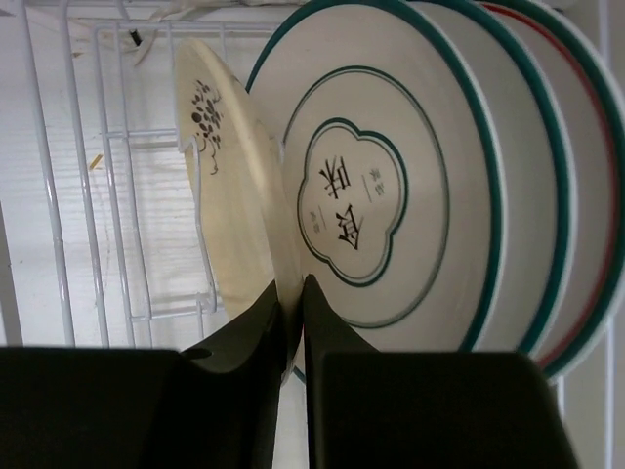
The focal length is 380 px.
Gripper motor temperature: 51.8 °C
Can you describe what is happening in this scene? A black two-fingered gripper is at the edge of a cream-coloured plate with a dark floral design. More round plates with coloured rims stand beside it in a white wire rack. The front one of those has Chinese-style characters inside a flower-shaped outline.
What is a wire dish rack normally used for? It is used to hold dishes upright while they dry or are stored.
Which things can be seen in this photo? Several plates, a white wire rack and a black gripper are in view.
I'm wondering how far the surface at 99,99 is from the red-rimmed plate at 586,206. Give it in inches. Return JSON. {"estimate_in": 10}
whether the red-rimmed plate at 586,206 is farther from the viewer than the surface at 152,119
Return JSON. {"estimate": false}
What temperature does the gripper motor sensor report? 51.8 °C
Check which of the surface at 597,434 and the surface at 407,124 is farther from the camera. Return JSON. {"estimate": "surface at 597,434"}
